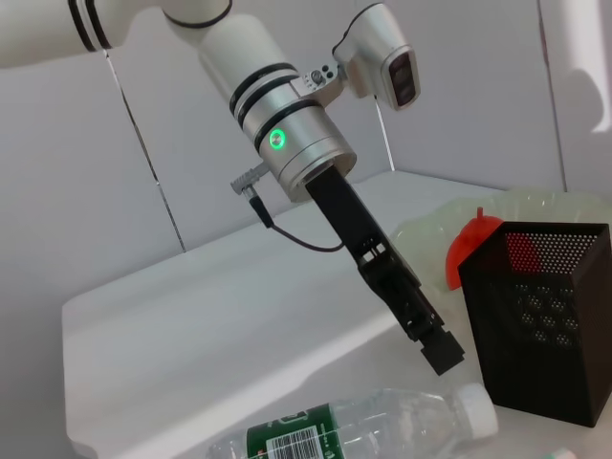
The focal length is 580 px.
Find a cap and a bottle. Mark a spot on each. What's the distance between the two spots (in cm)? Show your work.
Cap: at (472, 396), depth ≈ 36.2 cm
Bottle: at (387, 425), depth ≈ 35.2 cm
Gap across the image ≈ 5.6 cm
Depth gap = 36.2 − 35.2 = 1.0 cm
Total distance = √(gap across the image² + depth gap²) = √(5.6² + 1.0²) = 5.7 cm
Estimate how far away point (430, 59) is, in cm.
84.8
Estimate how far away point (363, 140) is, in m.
1.041
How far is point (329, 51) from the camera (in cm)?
98.2
